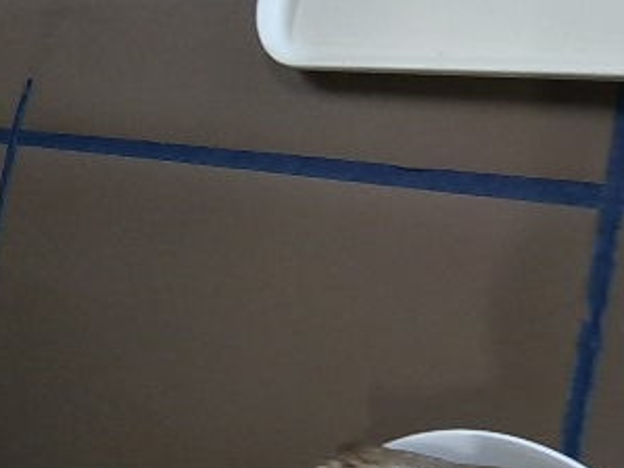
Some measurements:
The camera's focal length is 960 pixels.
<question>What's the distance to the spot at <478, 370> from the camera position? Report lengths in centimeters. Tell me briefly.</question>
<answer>The range from the camera to the spot at <478, 370> is 38.3cm.</answer>
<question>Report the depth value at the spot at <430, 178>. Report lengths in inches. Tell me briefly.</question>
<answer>The range from the camera to the spot at <430, 178> is 16.4in.</answer>
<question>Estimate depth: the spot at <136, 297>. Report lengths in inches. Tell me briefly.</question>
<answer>The distance between the lens and the spot at <136, 297> is 20.8in.</answer>
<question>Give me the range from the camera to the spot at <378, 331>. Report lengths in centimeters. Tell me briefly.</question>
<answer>The estimated depth of the spot at <378, 331> from the camera is 41.9cm.</answer>
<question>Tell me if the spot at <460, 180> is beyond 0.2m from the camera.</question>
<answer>yes</answer>
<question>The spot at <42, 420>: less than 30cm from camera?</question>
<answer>no</answer>
